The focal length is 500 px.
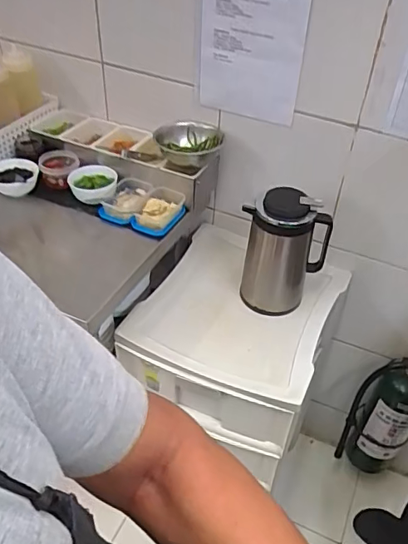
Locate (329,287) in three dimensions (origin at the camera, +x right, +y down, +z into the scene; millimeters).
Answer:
(299, 37, 1191)

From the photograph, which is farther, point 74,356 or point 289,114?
point 289,114

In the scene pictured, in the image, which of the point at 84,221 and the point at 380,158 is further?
the point at 84,221

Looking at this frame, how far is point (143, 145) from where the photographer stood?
4.229ft

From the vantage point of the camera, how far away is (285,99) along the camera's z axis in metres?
1.057

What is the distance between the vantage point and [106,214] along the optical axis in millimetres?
1124

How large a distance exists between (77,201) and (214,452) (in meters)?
0.888

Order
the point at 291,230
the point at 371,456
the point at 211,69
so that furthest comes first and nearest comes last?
1. the point at 371,456
2. the point at 211,69
3. the point at 291,230

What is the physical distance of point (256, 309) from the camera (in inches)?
44.38

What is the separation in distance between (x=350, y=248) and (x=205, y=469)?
0.934 metres

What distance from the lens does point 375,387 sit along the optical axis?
1287 mm

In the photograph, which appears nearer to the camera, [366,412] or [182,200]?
[182,200]

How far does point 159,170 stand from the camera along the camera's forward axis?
114.2 centimetres

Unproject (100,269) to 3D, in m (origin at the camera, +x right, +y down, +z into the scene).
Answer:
(-0.247, -0.006, 1.211)

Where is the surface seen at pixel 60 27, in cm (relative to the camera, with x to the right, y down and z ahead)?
(-34.3, -58.4, 125.3)

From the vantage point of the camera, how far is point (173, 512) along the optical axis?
34.7 centimetres

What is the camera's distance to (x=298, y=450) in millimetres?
1616

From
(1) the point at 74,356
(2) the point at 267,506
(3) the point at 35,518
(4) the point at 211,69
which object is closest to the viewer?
(3) the point at 35,518

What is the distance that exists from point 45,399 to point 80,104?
3.892ft

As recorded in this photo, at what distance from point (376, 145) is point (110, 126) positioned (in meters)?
0.672

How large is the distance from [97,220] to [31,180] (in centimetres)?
18.2

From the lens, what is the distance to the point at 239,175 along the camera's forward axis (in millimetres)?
1168

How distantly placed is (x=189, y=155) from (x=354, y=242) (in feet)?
1.424
